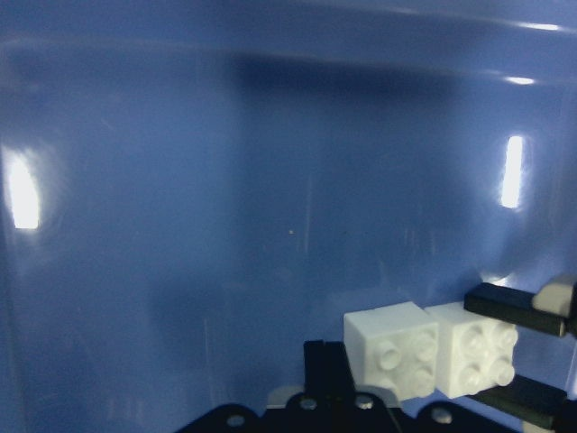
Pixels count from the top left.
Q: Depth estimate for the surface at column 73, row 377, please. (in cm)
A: About 14.2 centimeters.
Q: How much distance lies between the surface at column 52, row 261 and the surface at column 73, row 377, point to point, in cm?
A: About 4.2 centimeters.
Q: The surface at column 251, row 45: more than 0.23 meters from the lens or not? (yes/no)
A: No.
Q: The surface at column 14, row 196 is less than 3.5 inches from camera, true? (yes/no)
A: No.
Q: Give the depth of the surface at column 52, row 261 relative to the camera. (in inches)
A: About 5.2 inches.
